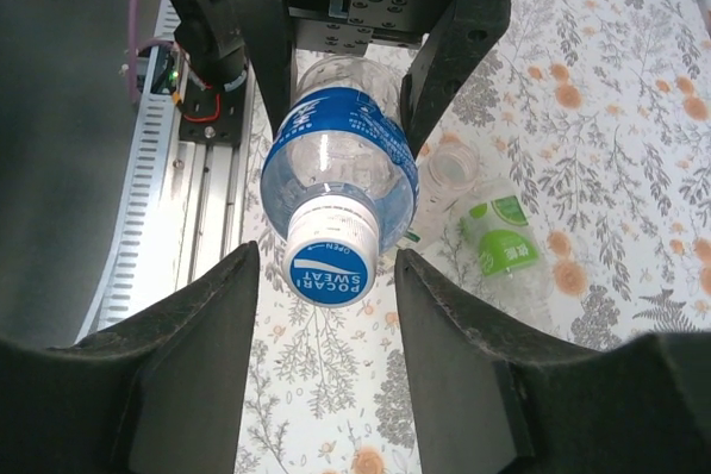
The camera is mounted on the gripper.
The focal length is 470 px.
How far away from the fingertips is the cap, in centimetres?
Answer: 1.3 centimeters
